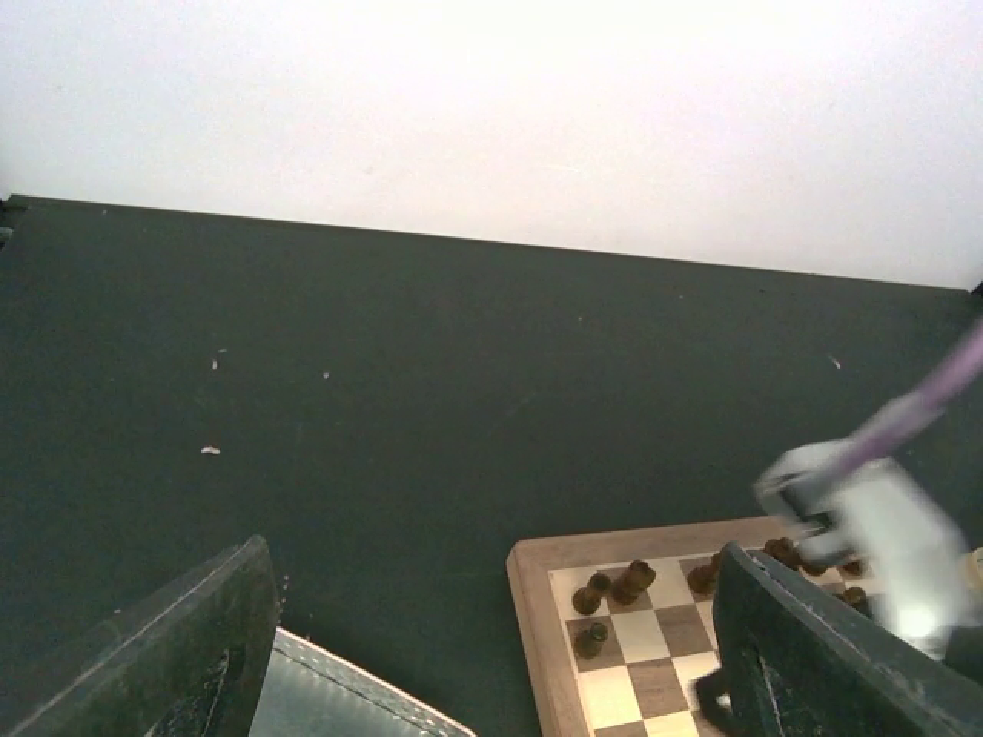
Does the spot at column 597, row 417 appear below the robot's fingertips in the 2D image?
No.
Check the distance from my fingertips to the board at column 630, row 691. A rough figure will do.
30 cm.
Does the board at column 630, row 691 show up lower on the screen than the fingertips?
Yes.
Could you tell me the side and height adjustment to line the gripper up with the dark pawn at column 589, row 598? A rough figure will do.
5 cm to the right and 21 cm down.
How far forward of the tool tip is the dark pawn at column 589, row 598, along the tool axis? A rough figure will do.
20 cm.
